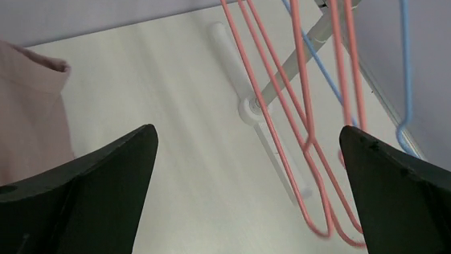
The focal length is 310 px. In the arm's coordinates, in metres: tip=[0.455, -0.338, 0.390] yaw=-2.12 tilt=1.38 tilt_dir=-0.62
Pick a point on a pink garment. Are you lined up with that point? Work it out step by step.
Pink garment: at (33, 135)
Spot straight below the gripper: (164, 222)
Error right in the image ~ -0.151 m
Error up in the image ~ 0.055 m
Image right, in the arm's axes = (cos(yaw), sin(yaw)) = (cos(-2.12), sin(-2.12)) = (-0.522, -0.853)
Image up, in the arm's axes = (-sin(yaw), cos(yaw)) = (0.853, -0.522)
Move = error right * image right + error up * image up = -0.151 * (-0.522, -0.853) + 0.055 * (0.853, -0.522) = (0.126, 0.100) m
Goal = tip + move = (0.455, -0.338) + (0.126, 0.100) = (0.581, -0.238) m
Length of the move = sqrt(0.126**2 + 0.100**2) = 0.161 m
Lined up (within 0.02 m)? 0.161 >= 0.02, so no
